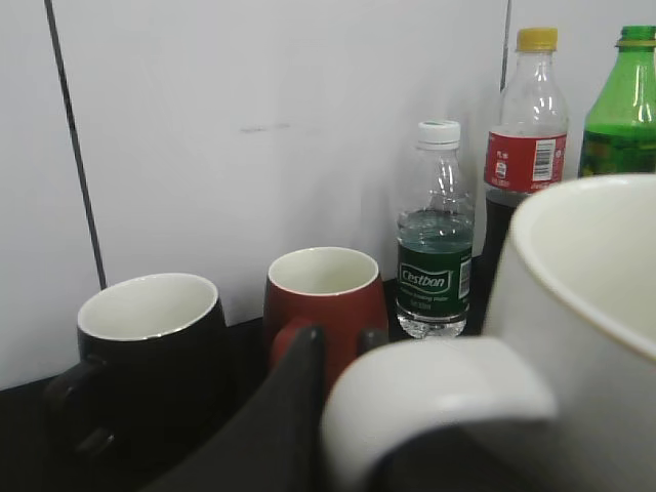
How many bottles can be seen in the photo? There are three bottles in view.
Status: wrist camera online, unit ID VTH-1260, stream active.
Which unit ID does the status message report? The status message reports unit ID VTH-1260.
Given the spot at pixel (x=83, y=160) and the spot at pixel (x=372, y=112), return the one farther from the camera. spot at pixel (x=372, y=112)
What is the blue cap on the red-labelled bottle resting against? The cap on the red-labelled bottle is yellow, not blue, and it is screwed onto the top of the bottle.
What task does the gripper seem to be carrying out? Grasping a mug
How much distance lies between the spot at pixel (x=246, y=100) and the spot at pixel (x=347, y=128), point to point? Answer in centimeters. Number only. 8.5
